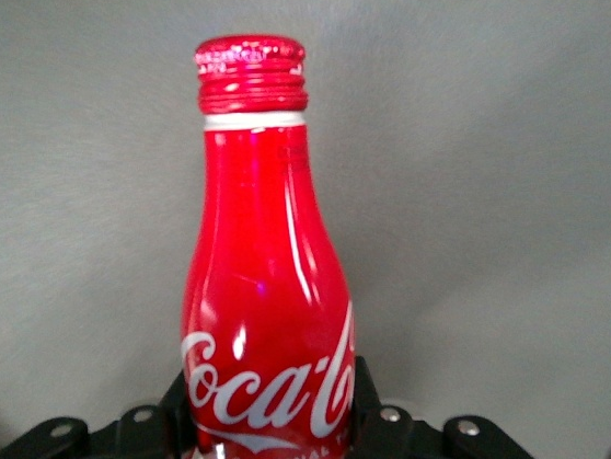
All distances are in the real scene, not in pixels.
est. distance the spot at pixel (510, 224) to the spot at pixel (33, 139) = 214 millimeters
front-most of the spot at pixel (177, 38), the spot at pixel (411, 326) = The spot at pixel (177, 38)
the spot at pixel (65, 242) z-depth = 185 millimeters
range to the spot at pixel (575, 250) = 202 millimeters
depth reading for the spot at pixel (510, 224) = 196 millimeters
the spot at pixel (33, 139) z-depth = 175 millimeters
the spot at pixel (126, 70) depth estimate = 171 millimeters
